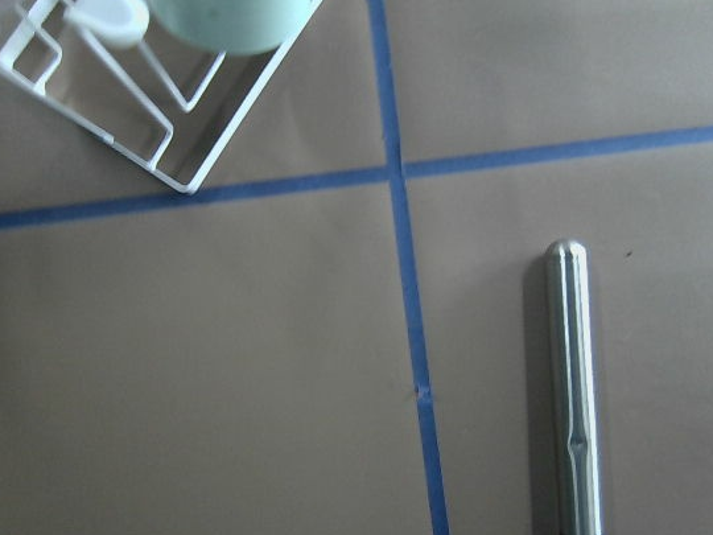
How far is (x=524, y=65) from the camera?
374 mm

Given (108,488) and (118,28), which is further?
(108,488)

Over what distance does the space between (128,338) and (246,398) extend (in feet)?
0.254

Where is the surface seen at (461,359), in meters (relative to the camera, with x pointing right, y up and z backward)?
(0.063, -0.056, -0.369)

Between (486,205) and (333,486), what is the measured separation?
0.193 m

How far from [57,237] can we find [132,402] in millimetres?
106

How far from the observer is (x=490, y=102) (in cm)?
37.3

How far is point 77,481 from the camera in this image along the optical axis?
35.9cm

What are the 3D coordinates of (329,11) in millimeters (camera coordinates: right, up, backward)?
(-16, 152, -370)

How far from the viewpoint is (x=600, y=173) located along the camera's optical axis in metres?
0.375

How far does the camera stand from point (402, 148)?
370mm

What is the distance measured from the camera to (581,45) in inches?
14.79

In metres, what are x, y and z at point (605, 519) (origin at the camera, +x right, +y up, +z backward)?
(0.153, -0.155, -0.371)

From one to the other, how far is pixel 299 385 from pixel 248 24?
0.201m

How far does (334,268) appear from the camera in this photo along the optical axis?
0.367m

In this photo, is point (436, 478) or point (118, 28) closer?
point (118, 28)

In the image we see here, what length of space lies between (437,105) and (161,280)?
195 millimetres

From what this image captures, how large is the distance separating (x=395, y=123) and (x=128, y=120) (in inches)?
6.16

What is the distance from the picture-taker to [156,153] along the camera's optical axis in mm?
361

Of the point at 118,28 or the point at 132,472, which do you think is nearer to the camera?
the point at 118,28

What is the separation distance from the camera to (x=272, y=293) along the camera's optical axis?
0.365 metres
